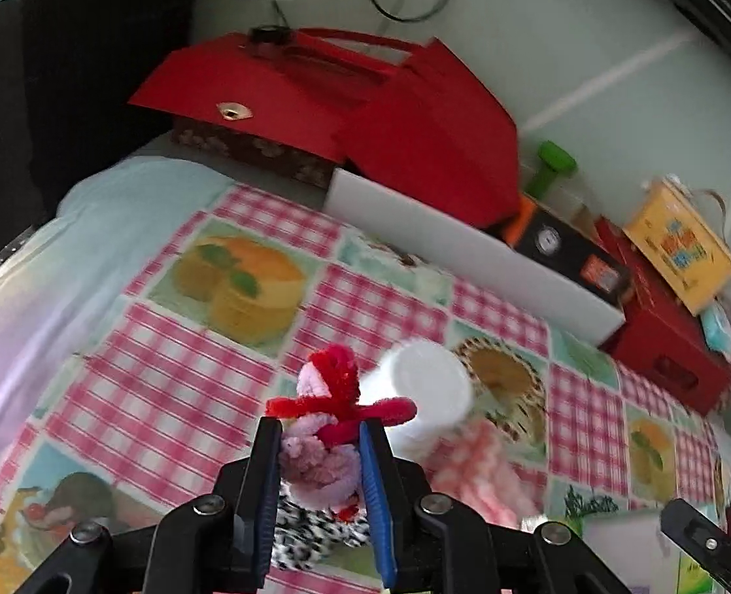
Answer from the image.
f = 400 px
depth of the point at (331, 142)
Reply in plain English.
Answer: The point at (331, 142) sits about 444 millimeters away.
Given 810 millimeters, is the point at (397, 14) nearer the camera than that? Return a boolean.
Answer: True
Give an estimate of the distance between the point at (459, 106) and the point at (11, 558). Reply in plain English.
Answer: My estimate is 614 millimeters.
